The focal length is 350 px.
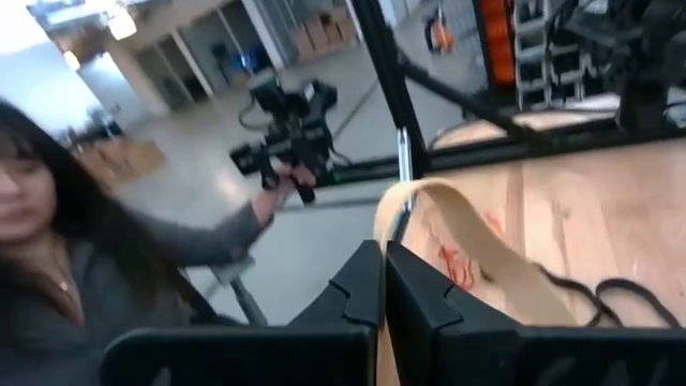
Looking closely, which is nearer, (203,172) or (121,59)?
(203,172)

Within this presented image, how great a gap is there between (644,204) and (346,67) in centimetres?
469.1

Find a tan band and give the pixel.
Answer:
(488,249)

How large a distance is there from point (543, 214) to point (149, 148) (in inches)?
188.20

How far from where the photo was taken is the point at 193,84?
5124mm

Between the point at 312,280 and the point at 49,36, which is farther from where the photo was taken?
the point at 49,36

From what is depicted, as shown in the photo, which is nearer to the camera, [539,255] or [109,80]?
[539,255]

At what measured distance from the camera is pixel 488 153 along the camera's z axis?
63.0cm

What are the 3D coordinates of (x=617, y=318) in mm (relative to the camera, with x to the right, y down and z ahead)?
(271, 125, 341)

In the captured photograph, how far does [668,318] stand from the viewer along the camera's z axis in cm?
32.5

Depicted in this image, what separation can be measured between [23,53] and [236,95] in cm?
246.2

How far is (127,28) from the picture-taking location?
450.1 centimetres

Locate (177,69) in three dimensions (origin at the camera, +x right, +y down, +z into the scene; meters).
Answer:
(-2.398, -1.784, 4.953)

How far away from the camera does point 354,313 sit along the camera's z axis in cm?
6.2

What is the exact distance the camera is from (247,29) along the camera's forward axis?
201.43 inches

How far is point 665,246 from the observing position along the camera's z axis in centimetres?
38.2

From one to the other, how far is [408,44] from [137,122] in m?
3.791

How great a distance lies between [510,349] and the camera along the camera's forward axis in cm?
3.8
